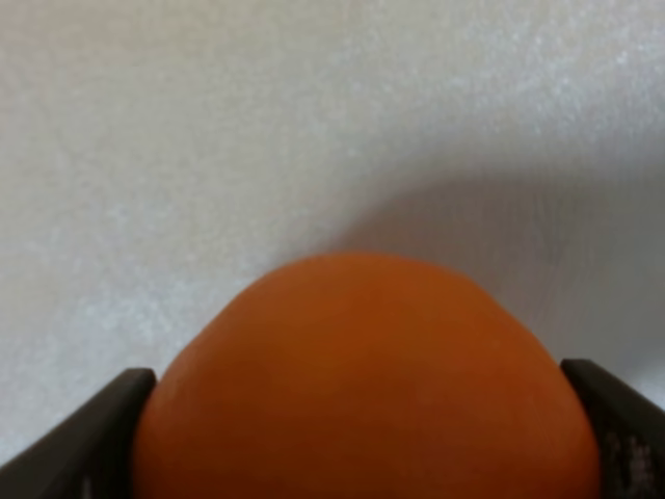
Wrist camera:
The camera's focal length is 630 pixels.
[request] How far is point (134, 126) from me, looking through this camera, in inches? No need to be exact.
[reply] 5 inches
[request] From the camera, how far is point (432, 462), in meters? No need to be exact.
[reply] 0.08 meters
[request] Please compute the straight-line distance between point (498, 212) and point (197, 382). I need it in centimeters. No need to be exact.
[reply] 8 centimeters
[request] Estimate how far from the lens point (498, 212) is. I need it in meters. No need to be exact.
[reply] 0.14 meters
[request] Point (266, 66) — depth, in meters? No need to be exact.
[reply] 0.12 meters
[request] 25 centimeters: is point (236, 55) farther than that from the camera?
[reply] No
